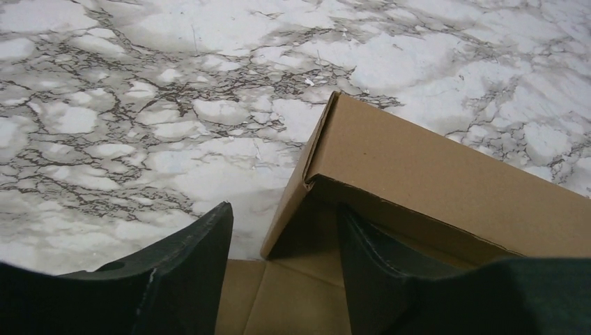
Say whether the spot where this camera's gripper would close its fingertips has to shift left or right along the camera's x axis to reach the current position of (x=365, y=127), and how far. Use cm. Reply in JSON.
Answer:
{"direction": "right", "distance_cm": 3.5}

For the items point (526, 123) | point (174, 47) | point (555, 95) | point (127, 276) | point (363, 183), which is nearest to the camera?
point (127, 276)

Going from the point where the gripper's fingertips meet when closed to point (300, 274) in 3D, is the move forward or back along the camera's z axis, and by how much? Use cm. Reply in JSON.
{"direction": "forward", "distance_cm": 3.0}

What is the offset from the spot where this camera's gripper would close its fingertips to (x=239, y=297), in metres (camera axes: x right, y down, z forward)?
(-0.025, 0.051, 0.016)

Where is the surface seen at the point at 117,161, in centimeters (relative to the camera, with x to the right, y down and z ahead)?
(-11.1, -0.6, 18.3)

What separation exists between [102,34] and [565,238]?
30.4 cm

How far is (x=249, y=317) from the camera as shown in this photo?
162 mm

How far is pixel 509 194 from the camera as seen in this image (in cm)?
12.4

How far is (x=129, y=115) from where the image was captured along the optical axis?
20.0 centimetres

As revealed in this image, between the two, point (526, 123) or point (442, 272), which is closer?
point (442, 272)

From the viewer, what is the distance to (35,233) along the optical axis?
154 mm

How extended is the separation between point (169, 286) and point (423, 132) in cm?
11.3

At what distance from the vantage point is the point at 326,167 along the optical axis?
0.10 meters

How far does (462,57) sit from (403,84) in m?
0.12

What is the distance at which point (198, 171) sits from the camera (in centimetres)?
19.5

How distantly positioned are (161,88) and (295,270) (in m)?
0.16

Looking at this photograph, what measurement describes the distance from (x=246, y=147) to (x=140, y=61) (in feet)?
0.34

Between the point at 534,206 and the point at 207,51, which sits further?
the point at 207,51

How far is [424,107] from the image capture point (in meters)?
0.29

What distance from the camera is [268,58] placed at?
0.26m

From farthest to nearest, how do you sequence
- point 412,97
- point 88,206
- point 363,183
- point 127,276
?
1. point 412,97
2. point 88,206
3. point 363,183
4. point 127,276

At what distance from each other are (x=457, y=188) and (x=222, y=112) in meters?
0.16

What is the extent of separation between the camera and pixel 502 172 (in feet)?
0.43

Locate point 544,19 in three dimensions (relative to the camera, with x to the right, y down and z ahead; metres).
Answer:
(0.388, -0.239, 0.471)

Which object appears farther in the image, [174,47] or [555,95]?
[555,95]

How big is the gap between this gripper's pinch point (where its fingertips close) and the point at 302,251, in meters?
0.04

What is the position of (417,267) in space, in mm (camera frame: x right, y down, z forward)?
(28, 23, 72)
